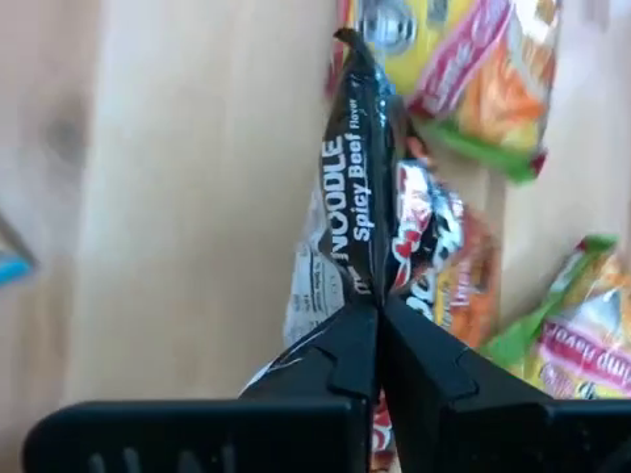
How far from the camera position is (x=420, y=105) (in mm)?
167

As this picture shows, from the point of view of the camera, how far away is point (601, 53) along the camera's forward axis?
254 millimetres

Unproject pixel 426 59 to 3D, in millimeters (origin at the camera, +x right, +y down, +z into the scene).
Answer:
(42, -67, 159)

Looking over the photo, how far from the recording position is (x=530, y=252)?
0.746 feet

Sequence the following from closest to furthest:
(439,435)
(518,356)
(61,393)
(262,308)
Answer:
(439,435) → (61,393) → (262,308) → (518,356)

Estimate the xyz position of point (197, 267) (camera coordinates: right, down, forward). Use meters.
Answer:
(-0.043, 0.011, 0.157)

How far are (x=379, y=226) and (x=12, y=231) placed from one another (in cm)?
11.5

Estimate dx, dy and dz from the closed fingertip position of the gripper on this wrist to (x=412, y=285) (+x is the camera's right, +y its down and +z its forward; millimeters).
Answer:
(10, -7, 1)

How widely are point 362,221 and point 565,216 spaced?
19.4cm

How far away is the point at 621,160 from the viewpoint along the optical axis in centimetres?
26.2

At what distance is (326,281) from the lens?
0.11 m

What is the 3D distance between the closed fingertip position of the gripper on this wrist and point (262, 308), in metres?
0.07

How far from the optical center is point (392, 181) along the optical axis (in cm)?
10.5

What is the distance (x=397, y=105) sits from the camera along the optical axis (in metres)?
0.12

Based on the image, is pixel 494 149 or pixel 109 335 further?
pixel 494 149

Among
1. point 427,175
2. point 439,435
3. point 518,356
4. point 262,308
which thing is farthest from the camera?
point 518,356

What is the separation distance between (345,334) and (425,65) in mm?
121

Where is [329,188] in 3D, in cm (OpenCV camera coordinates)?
(0.3, -1.2, 10.3)

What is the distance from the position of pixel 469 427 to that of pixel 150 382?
129 millimetres

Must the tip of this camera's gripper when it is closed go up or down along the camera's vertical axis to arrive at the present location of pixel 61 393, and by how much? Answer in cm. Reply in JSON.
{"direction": "down", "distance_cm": 3.1}

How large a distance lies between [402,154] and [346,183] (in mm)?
21

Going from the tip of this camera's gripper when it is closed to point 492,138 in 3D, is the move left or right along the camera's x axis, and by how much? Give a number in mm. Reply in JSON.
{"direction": "right", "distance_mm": 61}

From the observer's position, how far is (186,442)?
36 mm

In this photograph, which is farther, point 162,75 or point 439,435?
point 162,75

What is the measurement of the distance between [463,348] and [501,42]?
0.487 feet

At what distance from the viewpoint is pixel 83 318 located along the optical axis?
0.468 feet
